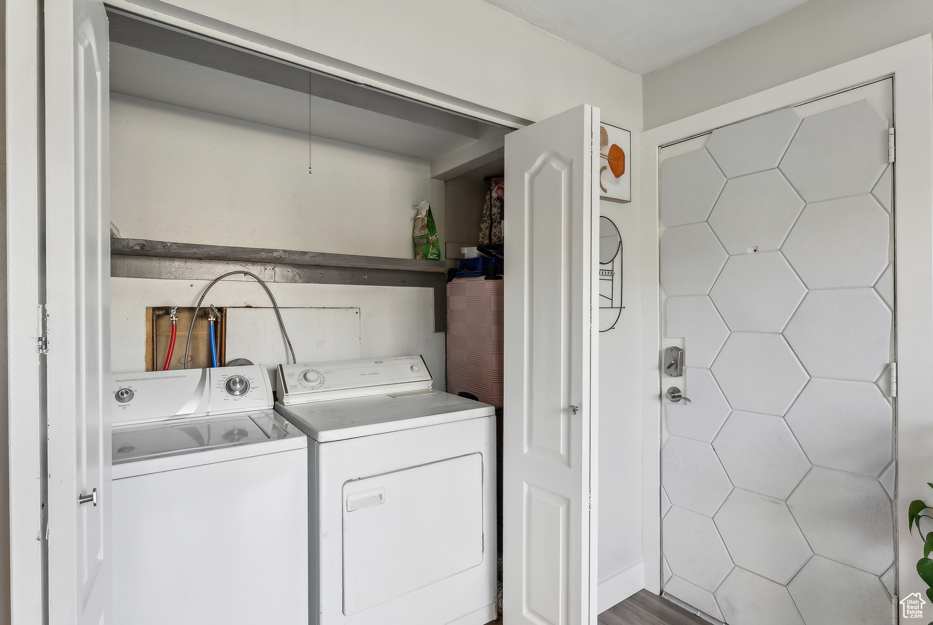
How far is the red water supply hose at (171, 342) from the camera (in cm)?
190.5
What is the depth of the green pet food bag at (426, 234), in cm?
250.8
